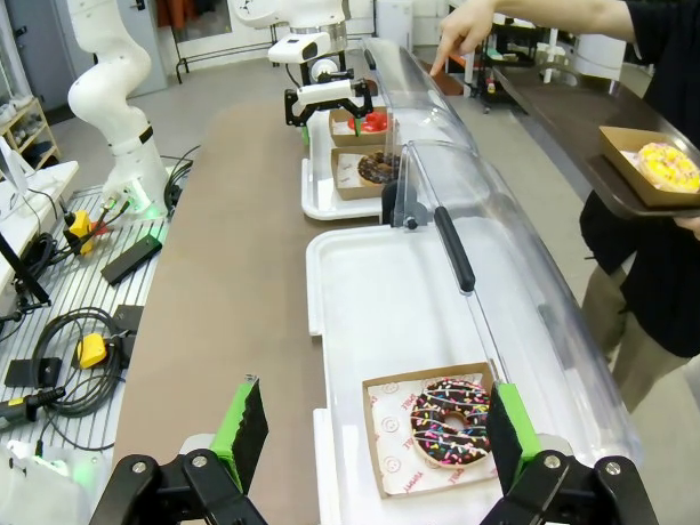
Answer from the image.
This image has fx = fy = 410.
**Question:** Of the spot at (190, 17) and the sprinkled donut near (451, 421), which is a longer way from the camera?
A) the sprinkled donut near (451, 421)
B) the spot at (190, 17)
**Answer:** B

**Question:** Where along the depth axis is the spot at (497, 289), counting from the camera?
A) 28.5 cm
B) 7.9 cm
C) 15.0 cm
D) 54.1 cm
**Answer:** D

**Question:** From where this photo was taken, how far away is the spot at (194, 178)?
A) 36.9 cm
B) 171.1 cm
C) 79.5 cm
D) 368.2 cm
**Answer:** C

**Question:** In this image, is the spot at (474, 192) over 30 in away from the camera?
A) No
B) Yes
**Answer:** A

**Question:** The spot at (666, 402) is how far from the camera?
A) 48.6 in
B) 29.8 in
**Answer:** A

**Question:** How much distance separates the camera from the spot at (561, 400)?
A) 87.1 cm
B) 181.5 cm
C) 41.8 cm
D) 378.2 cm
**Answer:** C

